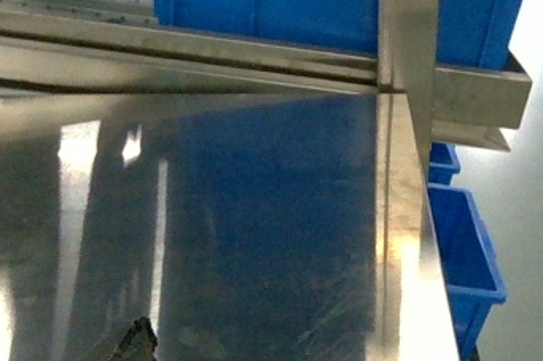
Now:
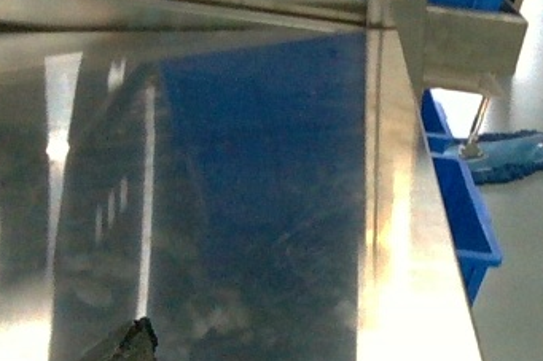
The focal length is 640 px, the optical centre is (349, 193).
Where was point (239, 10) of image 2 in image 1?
[256, 71]
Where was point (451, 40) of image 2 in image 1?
[458, 98]
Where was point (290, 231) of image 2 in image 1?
[309, 329]
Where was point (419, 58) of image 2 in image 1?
[427, 119]
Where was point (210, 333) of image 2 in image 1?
out of view
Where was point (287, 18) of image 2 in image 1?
[301, 80]
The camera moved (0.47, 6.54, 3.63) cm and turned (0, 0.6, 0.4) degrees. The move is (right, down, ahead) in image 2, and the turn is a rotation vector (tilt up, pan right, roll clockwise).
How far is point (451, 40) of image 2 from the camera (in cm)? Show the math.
Match in image 1: (458, 98)
Lens distortion: small
With the camera's turn undone = (458, 98) rotated by (0, -0.6, -0.4) degrees = (450, 97)
Parallax in y = 97 − 40 = 57 px
Pixels from centre = 97 − 193 = -96 px
Depth = (focal length × move down − pixels from centre × move ahead) / parallax = (640 × 6.54 − (-96) × 3.63) / 57 = (4185.6 − (-348.48)) / 57 = 4534.08 / 57 = 79.5 cm
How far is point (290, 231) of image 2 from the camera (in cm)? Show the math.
Match in image 1: (309, 329)
Lens distortion: small
With the camera's turn undone = (309, 329) rotated by (0, -0.6, -0.4) degrees = (303, 329)
Parallax in y = 329 − 231 = 98 px
Pixels from centre = 329 − 193 = 136 px
Depth = (focal length × move down − pixels from centre × move ahead) / parallax = (640 × 6.54 − 136 × 3.63) / 98 = (4185.6 − 493.68) / 98 = 3691.92 / 98 = 37.7 cm
